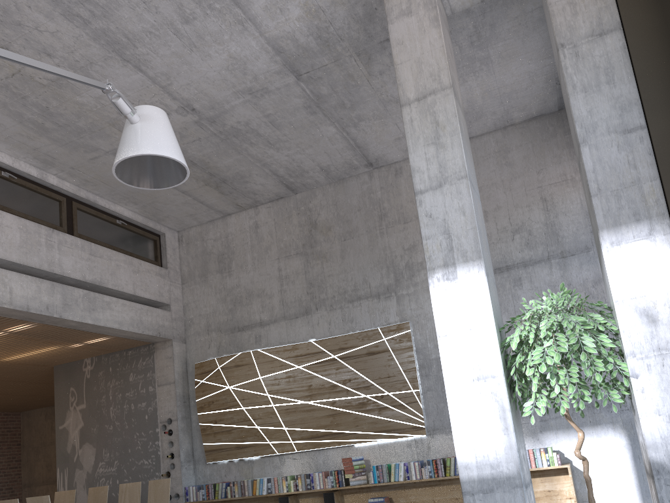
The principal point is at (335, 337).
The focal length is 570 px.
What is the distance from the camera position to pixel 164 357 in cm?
888

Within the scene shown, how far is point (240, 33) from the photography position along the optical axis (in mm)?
5292

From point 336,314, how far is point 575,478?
146 inches

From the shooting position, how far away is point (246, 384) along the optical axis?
824 centimetres

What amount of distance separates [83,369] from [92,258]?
8.61 ft

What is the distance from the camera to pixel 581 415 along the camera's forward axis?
13.7 feet

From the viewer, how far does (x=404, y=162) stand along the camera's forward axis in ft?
26.3

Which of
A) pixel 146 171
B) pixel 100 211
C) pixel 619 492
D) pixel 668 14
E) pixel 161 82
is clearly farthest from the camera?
pixel 100 211

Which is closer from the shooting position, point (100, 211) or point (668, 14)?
point (668, 14)

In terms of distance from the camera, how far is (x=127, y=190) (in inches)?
313

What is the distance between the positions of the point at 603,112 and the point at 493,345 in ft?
5.54

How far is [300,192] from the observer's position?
28.3 feet

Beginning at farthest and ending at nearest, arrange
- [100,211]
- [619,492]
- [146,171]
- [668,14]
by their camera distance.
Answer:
1. [100,211]
2. [619,492]
3. [668,14]
4. [146,171]

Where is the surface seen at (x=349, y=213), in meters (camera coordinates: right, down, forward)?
(0.20, -1.80, 8.28)

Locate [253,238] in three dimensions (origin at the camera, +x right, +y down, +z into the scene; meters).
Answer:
(-1.26, -1.55, 8.90)

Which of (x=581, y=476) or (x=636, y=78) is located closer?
(x=636, y=78)

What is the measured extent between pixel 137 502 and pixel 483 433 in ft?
17.6

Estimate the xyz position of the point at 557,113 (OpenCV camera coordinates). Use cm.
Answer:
(282, -284, 727)

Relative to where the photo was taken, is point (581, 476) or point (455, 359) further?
point (581, 476)

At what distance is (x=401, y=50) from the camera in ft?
14.6

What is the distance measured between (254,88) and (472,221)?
10.8ft

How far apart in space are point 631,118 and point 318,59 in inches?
128

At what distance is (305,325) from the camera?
27.3 ft
